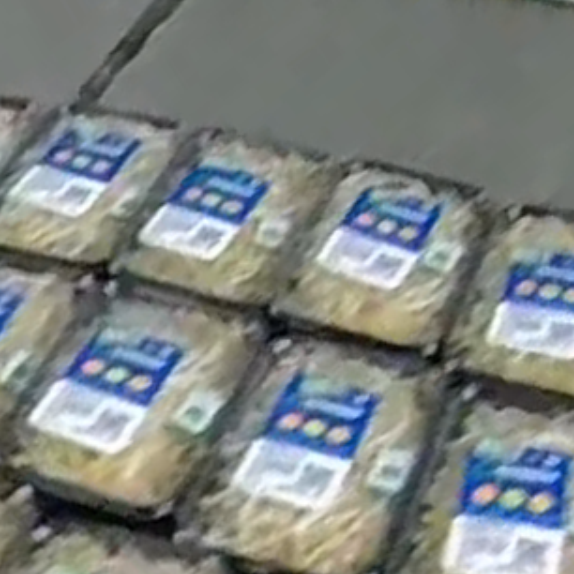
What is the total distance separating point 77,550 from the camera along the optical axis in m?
0.791

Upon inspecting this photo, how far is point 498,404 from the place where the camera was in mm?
879

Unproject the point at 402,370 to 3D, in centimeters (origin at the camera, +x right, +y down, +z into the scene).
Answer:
(7.4, 5.3, 90.2)

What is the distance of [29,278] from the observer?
0.977 meters

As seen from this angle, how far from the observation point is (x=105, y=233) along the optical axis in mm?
1019

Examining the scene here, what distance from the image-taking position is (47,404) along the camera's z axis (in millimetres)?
865

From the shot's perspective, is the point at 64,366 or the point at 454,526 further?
the point at 64,366

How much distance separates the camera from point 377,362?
915mm

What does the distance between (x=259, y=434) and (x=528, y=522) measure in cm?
17.1

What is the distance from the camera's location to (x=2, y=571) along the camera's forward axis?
30.82 inches

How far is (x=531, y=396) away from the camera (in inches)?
34.74

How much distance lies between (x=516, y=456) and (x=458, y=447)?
1.54 inches

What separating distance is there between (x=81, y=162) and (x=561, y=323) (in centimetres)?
38.9

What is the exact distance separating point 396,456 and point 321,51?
813mm

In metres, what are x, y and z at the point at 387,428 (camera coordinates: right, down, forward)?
(0.062, 0.087, 0.865)

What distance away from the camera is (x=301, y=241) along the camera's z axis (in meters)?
0.997

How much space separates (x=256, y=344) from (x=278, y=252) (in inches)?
3.54

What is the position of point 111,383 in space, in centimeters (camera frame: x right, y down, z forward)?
(-10.9, 6.0, 88.4)

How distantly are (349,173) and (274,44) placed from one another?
0.560 m
